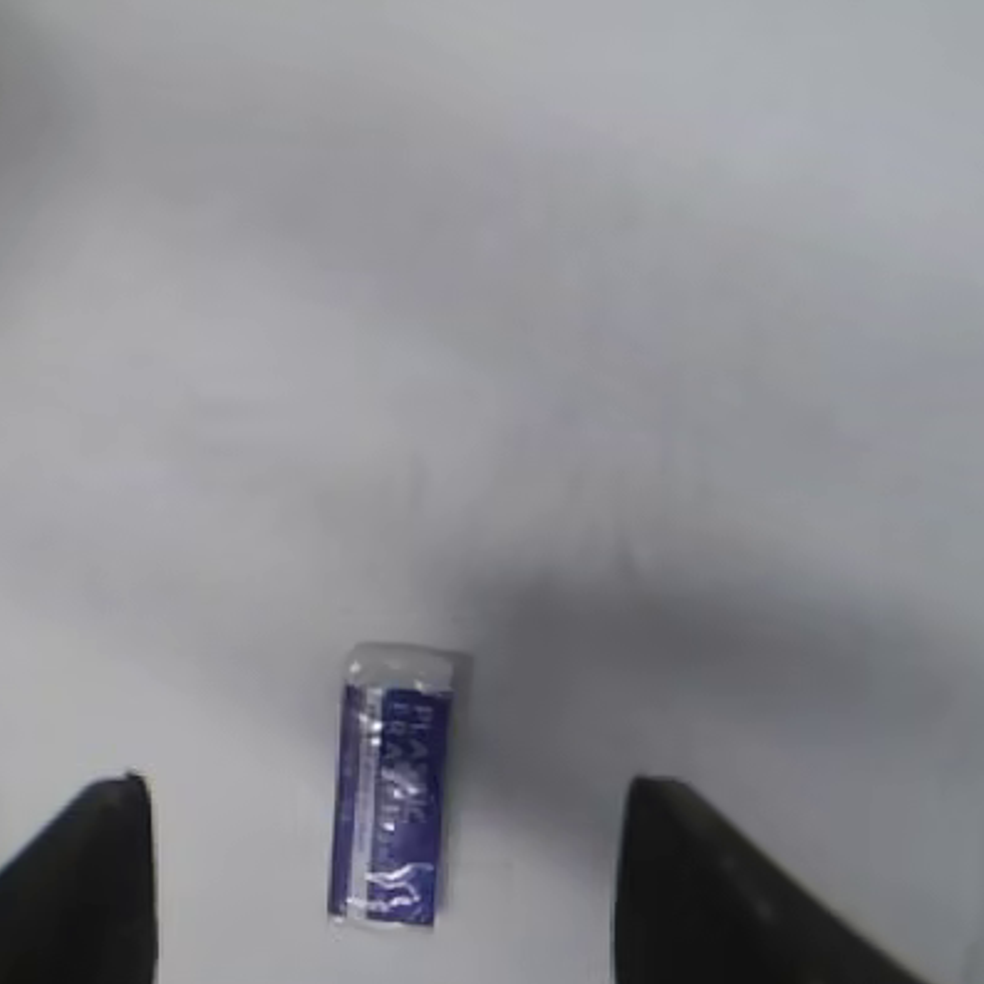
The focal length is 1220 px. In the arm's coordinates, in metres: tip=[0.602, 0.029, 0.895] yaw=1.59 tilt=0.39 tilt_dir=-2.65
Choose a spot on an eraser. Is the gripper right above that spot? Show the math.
Eraser: at (397, 786)
Where the gripper would land: (486, 705)
Gap right in the image ≈ -0.016 m
Gap up in the image ≈ -0.015 m
Image right, in the arm's axes = (cos(yaw), sin(yaw)) = (cos(1.59), sin(1.59)) = (-0.019, 1.000)
Image up, in the arm's axes = (-sin(yaw), cos(yaw)) = (-1.000, -0.019)
Move = gap right × image right + gap up × image up = -0.016 × (-0.019, 1.000) + (-0.015) × (-1.000, -0.019) = (0.015, -0.016) m
Target = tip + move = (0.602, 0.029) + (0.015, -0.016) = (0.617, 0.013) m
Length of the move = √(0.015² + (-0.016)²) = 0.022 m
Lined up (within 0.02 m)? 0.022 ≥ 0.02, so no
